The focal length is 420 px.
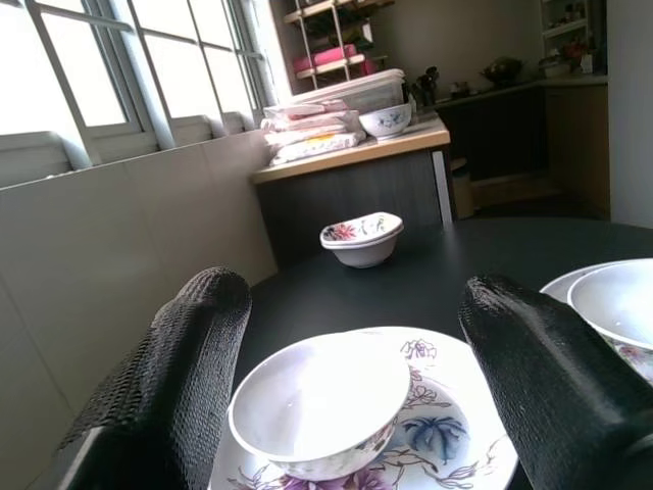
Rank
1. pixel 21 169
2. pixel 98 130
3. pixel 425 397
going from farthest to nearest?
pixel 98 130
pixel 21 169
pixel 425 397

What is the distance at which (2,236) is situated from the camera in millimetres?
362

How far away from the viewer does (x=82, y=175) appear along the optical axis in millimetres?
455

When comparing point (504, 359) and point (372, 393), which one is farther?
point (372, 393)

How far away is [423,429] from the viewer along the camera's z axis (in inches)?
11.48

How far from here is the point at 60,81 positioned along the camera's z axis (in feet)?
1.723

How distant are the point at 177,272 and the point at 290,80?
82.5cm

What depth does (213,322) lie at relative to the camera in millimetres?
78

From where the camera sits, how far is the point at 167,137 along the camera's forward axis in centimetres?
74.3

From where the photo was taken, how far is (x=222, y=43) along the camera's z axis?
1.035 metres

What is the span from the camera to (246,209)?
0.829 metres

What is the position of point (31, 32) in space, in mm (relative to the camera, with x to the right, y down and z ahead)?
(-365, -260, 506)

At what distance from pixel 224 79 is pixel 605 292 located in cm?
93.4

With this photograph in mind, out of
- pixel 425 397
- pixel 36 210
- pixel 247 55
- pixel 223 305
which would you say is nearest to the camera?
pixel 223 305

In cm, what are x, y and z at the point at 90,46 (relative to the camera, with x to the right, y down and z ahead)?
(-37.6, -31.2, 65.0)

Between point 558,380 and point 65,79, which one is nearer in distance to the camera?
point 558,380

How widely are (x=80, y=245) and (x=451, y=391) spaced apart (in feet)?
1.287

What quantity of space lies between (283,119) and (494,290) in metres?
0.901

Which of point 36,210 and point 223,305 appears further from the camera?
point 36,210

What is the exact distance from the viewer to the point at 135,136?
697 millimetres

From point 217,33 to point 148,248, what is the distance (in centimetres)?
72.3

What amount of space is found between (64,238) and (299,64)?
1.011 metres

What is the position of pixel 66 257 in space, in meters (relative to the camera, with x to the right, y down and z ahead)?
(-0.265, 0.014, 0.417)
